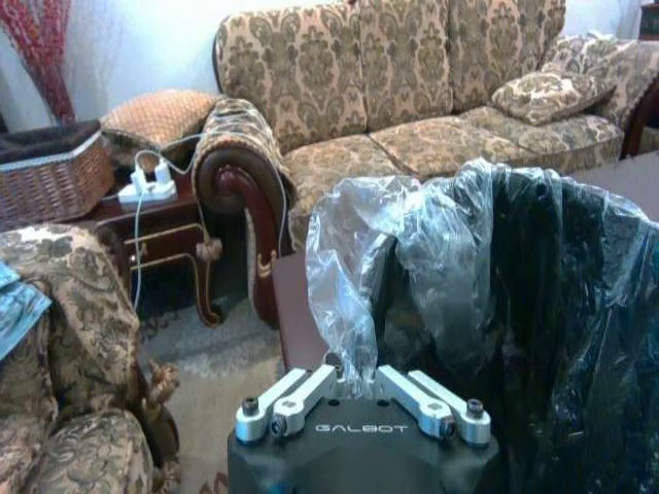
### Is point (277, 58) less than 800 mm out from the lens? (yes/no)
No.

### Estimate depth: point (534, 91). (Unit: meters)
About 1.730 m.

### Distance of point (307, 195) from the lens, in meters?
About 1.383 m.

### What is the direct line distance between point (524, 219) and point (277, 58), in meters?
About 1.693 m.

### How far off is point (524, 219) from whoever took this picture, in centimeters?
About 23.0 cm.

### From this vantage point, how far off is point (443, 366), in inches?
About 8.3 in.

